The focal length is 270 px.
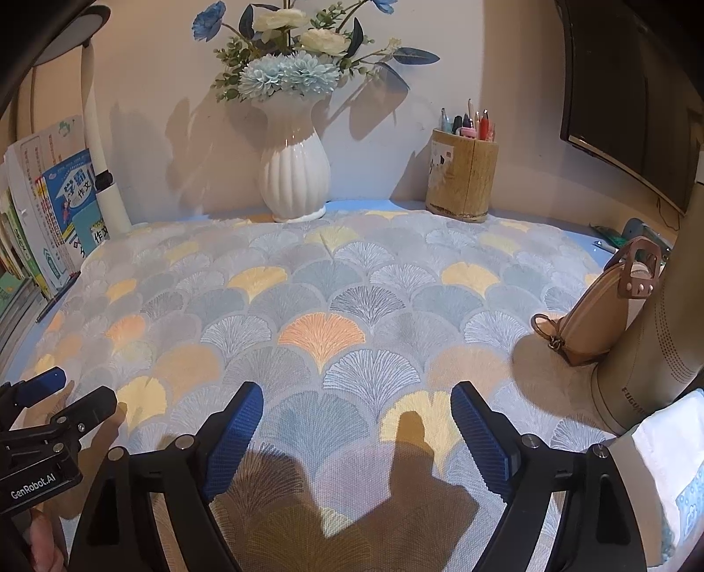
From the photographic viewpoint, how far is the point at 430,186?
13.35 inches

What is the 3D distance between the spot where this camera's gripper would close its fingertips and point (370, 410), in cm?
2.5

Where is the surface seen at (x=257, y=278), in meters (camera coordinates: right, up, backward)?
(-0.089, 0.030, -0.235)

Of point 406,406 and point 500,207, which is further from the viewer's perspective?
point 500,207

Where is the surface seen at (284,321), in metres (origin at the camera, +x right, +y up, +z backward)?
(-0.052, -0.007, -0.196)

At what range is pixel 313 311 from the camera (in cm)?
20.2

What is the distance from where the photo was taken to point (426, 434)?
13.2cm

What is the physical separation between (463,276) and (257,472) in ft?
0.73

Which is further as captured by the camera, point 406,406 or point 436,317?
point 436,317

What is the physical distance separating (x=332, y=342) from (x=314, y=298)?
0.05m

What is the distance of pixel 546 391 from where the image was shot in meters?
0.14

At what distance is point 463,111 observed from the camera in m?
0.29

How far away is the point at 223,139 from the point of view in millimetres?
316

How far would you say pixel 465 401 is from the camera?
0.10 metres

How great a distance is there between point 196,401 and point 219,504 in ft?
0.23

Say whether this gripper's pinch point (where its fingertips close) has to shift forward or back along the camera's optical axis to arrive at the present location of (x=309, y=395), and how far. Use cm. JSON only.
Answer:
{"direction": "forward", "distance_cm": 2.2}

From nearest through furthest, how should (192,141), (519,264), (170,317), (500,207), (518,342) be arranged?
(518,342)
(170,317)
(519,264)
(192,141)
(500,207)

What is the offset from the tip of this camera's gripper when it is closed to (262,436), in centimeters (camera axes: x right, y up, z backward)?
(-5.1, -3.2, -0.2)

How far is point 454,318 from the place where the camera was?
0.20 m

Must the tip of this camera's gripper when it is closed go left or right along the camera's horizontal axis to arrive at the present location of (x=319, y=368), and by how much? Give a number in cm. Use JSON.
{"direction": "left", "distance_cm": 2.3}

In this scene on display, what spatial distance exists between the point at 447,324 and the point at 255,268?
180mm

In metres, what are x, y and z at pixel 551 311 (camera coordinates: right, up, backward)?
(0.176, 0.000, -0.197)

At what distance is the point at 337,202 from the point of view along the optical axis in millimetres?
389

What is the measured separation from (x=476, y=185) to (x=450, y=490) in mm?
328

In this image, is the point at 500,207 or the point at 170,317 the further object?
the point at 500,207

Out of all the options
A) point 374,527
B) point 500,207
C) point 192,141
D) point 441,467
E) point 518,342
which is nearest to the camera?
point 374,527

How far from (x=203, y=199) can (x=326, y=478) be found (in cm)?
45.0
